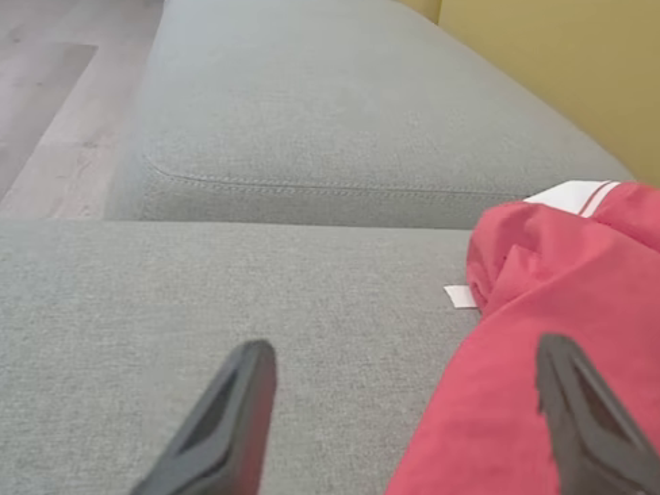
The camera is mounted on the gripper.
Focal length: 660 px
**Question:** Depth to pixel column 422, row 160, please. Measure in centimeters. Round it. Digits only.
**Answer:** 65

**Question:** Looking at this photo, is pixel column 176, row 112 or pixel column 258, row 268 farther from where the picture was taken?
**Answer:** pixel column 176, row 112

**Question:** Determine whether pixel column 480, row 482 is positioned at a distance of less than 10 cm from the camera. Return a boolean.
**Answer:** false

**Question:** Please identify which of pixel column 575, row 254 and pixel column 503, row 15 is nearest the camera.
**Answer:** pixel column 575, row 254

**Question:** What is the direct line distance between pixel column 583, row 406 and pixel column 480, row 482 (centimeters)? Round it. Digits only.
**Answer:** 15

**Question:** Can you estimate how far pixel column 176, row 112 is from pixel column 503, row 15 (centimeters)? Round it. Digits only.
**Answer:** 76

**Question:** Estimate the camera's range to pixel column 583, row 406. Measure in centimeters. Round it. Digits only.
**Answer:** 8

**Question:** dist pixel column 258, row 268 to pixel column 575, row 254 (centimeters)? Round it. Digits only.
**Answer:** 17

